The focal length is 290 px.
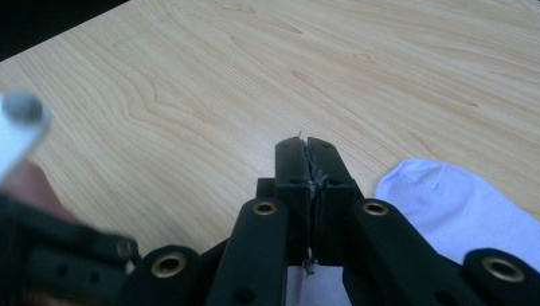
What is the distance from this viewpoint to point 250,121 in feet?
0.788

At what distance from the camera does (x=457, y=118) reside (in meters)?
0.223

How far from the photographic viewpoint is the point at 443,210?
0.566 feet

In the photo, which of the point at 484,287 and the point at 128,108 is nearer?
the point at 484,287

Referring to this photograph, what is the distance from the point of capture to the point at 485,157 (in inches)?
7.91

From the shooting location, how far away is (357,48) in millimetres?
285

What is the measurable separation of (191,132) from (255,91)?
2.65 inches

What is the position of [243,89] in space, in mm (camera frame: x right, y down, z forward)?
(-24, -58, 264)

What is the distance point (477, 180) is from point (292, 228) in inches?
6.56

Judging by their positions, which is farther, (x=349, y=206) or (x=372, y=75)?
(x=372, y=75)

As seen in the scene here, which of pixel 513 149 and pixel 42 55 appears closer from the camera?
pixel 513 149

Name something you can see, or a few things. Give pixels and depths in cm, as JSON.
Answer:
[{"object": "sock", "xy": [460, 211], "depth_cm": 17.3}]

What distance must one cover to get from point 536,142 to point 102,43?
418mm

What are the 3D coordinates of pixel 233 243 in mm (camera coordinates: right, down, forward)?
(-8, 19, 61)

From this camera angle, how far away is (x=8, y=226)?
3.06 inches

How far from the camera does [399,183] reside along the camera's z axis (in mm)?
185

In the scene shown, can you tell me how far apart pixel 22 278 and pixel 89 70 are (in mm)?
284

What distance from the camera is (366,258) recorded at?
6.3 cm
